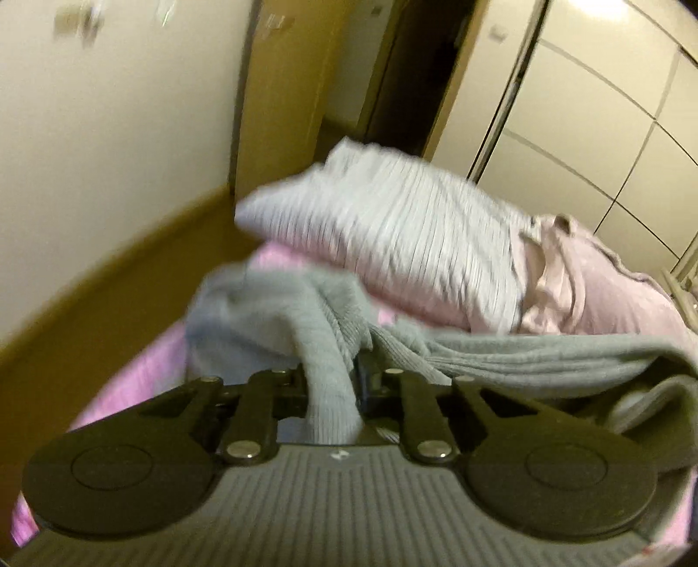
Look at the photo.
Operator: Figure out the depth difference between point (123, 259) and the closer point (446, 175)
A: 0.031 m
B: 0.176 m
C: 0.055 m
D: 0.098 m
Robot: B
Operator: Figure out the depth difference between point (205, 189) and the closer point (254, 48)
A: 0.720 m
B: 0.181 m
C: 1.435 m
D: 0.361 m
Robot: D
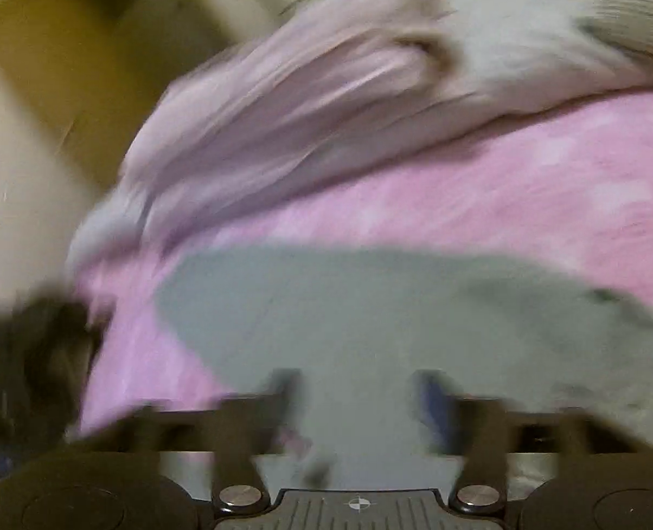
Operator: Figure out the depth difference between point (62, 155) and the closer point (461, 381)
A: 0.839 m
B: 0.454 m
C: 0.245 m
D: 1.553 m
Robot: D
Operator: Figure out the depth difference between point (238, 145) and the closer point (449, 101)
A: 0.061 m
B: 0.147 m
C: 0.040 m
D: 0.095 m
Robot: B
